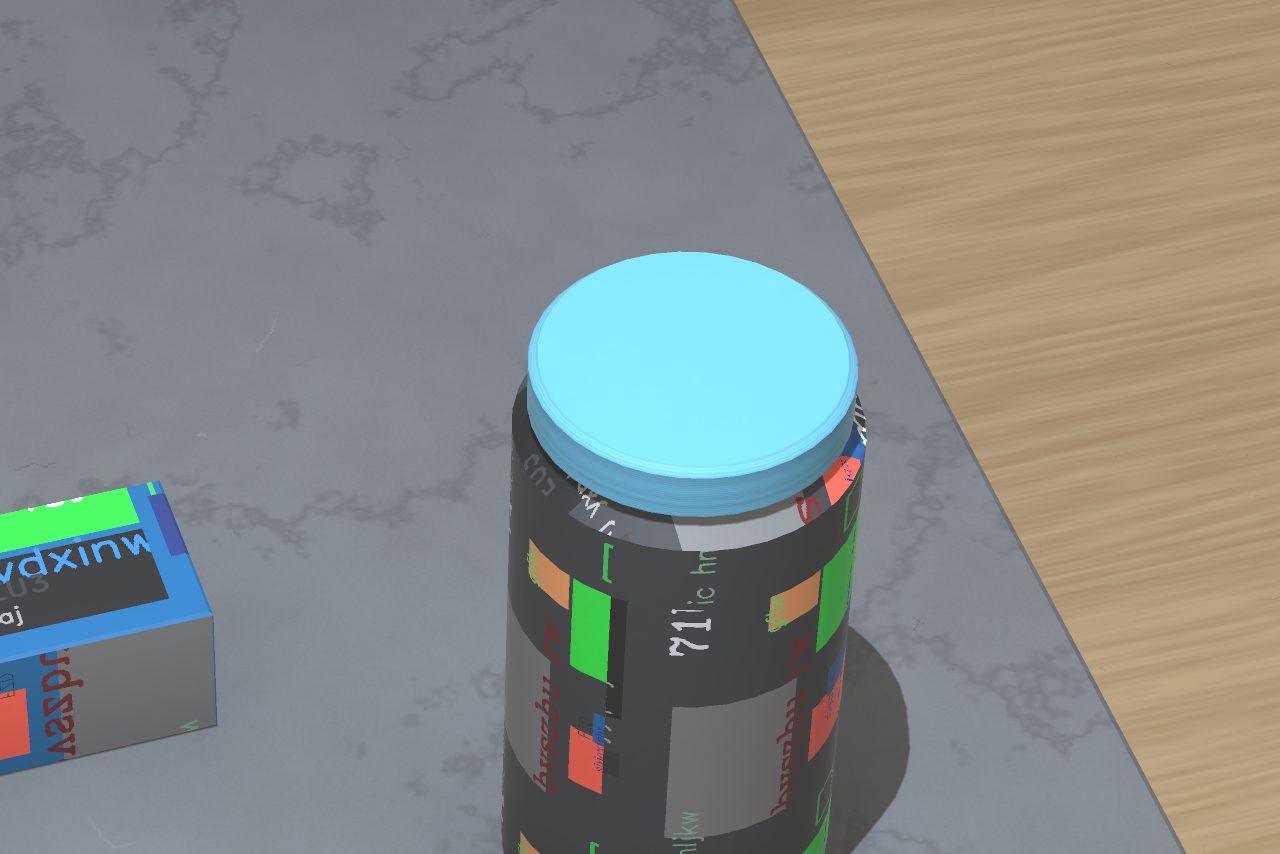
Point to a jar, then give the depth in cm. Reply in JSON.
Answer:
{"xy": [679, 563], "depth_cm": 97.3}

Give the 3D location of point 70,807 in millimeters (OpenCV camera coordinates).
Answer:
(-131, 88, 1090)

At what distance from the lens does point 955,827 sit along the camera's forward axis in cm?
109.6

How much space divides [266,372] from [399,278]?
0.049 meters

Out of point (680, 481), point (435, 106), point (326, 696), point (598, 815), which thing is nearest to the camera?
point (680, 481)

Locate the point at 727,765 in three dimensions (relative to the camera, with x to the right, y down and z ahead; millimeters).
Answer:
(19, 73, 1018)

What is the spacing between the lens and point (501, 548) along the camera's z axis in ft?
3.792

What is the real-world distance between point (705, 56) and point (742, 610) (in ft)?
1.117

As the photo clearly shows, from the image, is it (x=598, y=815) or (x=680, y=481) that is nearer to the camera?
(x=680, y=481)

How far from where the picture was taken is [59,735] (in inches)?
43.04

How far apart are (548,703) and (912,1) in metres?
1.679

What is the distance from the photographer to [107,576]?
1090mm

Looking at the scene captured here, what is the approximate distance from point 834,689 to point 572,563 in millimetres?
80

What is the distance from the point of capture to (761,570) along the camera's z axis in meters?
0.979

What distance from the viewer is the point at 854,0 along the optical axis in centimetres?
266.2

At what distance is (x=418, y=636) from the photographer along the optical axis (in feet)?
3.719

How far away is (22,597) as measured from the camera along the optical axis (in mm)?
1084

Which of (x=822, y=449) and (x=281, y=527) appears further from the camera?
(x=281, y=527)
